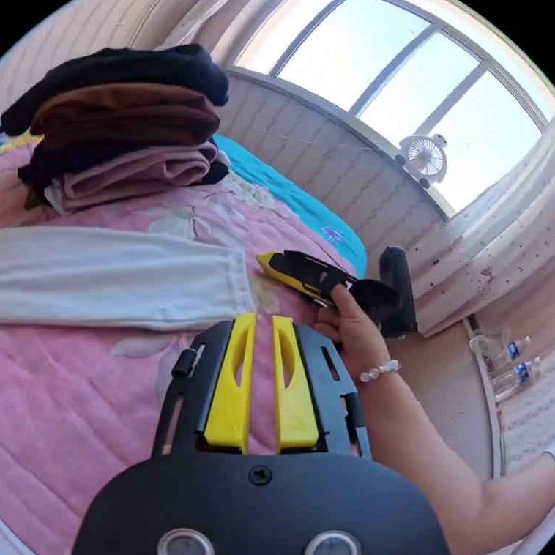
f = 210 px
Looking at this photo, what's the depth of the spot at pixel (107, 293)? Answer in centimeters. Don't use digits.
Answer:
sixteen centimetres
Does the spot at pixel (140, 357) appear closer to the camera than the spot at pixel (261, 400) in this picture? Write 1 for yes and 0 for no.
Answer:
1
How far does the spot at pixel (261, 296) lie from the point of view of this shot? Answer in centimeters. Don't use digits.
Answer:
twenty-six centimetres
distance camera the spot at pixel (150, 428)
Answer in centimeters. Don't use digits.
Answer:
eleven centimetres
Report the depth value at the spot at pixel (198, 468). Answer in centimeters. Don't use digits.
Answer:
four centimetres
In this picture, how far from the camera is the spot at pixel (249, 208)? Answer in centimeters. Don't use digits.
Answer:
forty-two centimetres
